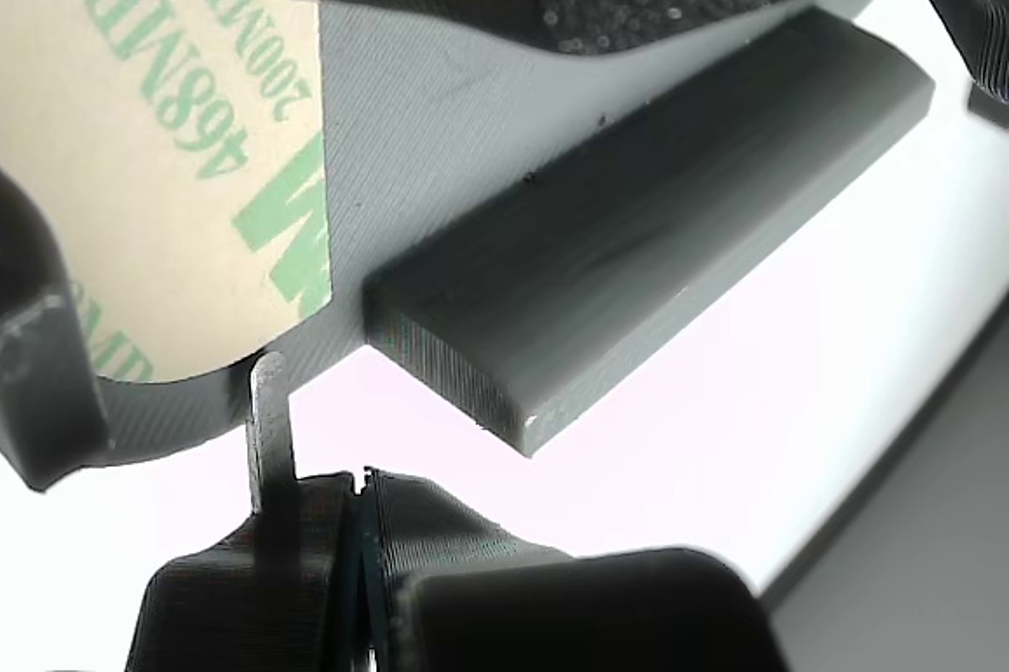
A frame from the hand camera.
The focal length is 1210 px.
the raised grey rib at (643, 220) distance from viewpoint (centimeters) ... 12.3
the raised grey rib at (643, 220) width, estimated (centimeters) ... 2.3
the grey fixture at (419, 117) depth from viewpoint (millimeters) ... 107
